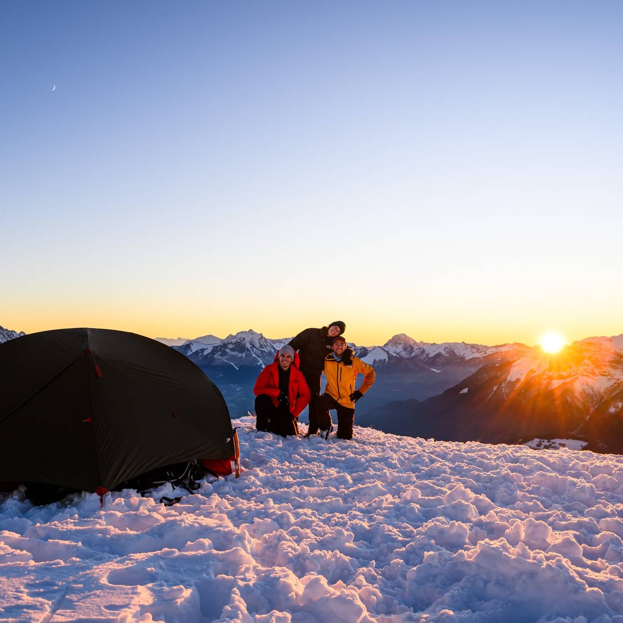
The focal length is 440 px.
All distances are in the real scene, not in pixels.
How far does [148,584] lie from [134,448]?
9.46ft

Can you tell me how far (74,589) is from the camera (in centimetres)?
312

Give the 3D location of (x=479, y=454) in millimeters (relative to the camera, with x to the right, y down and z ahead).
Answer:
(3210, 2730, 8359)

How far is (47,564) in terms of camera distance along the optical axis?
144 inches

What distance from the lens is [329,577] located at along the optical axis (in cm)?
374

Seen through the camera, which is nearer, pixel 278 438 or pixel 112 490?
pixel 112 490

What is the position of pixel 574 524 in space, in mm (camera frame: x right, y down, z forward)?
(2888, 2338, 4797)

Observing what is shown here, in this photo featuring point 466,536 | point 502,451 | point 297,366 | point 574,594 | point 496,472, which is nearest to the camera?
point 574,594

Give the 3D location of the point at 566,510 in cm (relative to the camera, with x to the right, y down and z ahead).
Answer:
(310, 242, 532)

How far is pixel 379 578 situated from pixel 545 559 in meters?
1.47

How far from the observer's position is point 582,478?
21.1 feet

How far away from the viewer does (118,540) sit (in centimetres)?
426

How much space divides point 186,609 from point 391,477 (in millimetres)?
4323

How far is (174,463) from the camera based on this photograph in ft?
20.5

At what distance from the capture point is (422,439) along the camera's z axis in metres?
10.8

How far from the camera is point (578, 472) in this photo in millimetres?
6723

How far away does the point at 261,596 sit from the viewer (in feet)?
10.6

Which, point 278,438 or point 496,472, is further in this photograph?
point 278,438

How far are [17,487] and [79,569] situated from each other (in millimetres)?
3125

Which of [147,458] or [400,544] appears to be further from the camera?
[147,458]

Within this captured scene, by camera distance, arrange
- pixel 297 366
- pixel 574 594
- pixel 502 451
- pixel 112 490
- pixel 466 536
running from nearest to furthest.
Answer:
pixel 574 594 → pixel 466 536 → pixel 112 490 → pixel 502 451 → pixel 297 366

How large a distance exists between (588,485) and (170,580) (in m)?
5.35

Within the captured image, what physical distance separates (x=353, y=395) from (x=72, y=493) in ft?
21.1
